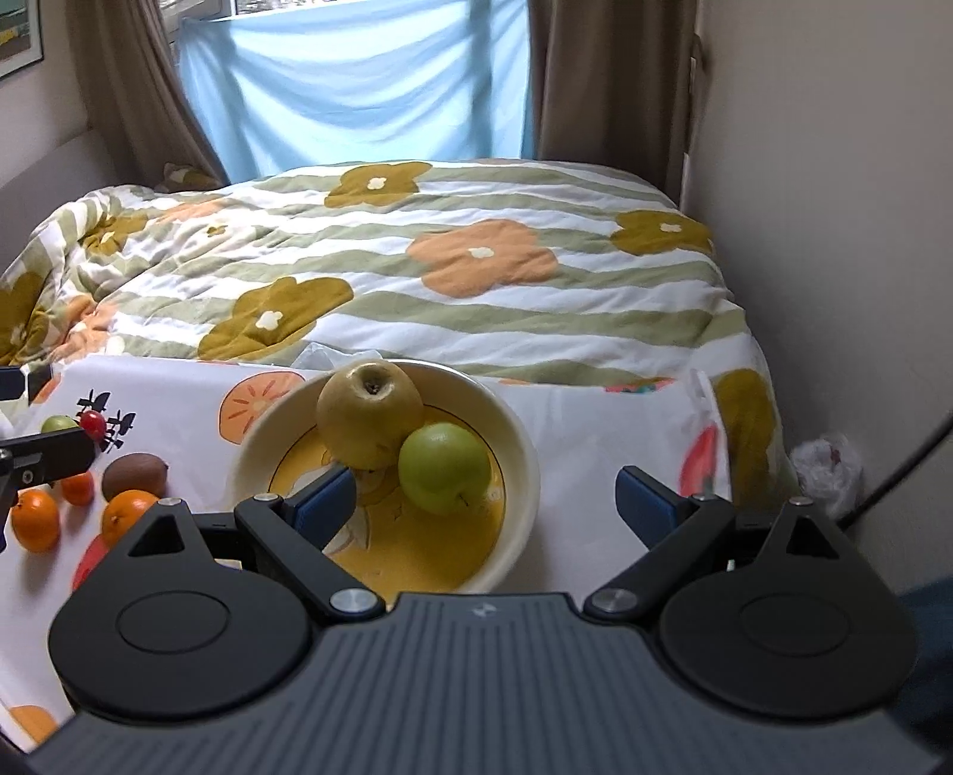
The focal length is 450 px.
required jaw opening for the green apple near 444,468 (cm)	5.6
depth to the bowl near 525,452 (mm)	267
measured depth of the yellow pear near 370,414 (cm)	26.1
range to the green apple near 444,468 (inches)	9.6
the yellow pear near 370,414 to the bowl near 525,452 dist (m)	0.097
